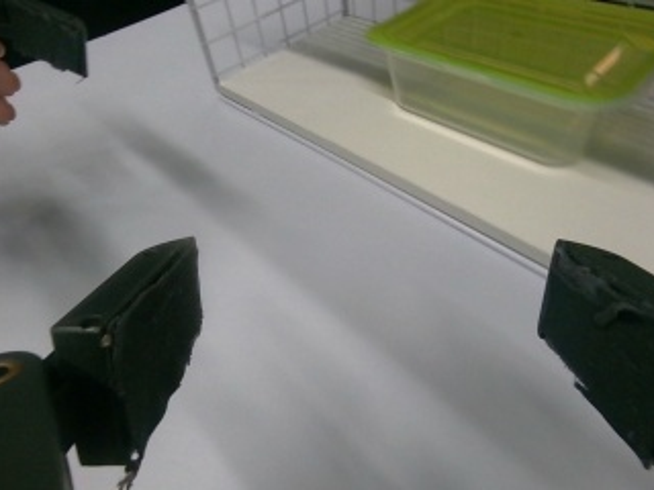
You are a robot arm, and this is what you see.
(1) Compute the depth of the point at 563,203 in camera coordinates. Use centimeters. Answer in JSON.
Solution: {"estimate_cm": 23.0}
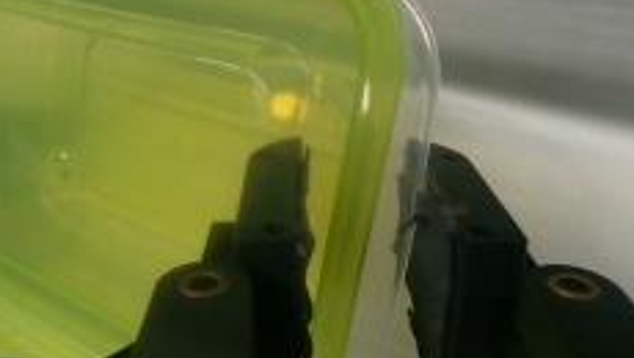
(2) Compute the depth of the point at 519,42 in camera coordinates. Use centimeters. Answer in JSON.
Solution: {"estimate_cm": 19.2}
